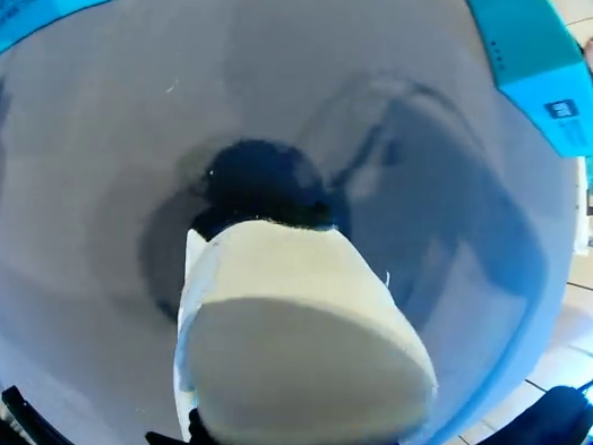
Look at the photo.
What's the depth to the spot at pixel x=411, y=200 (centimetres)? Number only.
15.5
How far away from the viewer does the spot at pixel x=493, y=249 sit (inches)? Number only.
7.4
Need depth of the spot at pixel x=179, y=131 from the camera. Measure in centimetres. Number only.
11.8
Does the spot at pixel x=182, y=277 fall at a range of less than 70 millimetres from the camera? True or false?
false
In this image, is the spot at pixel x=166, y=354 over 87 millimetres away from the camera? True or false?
true
